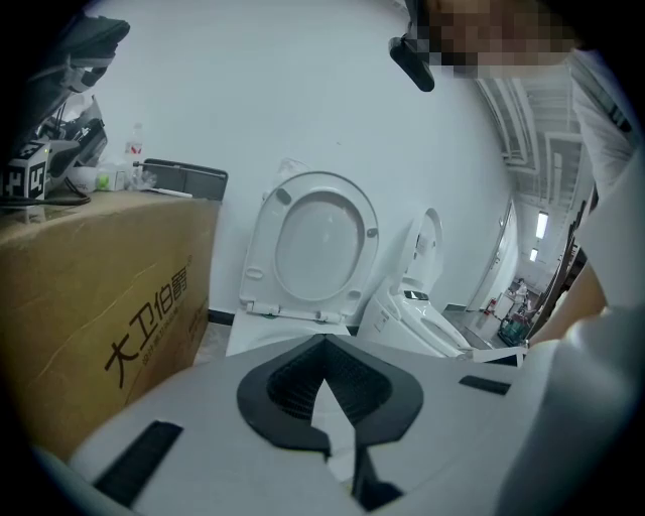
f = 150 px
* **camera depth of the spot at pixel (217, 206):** 500 mm
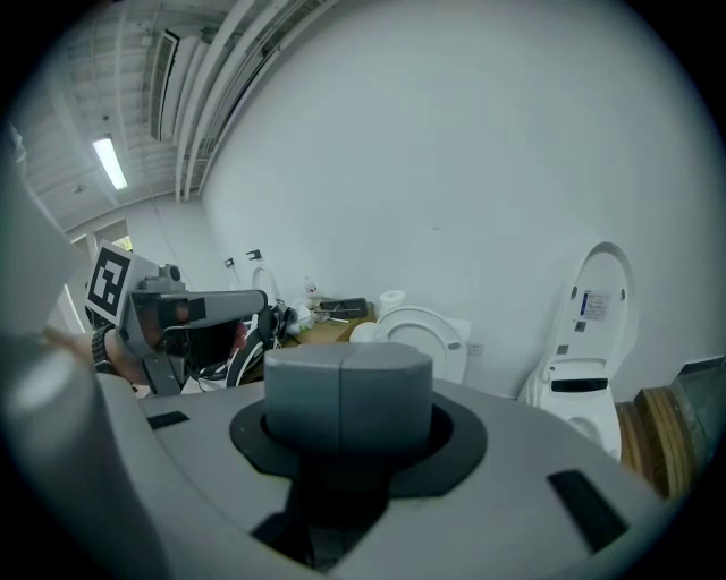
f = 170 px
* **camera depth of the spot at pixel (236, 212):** 1611 mm
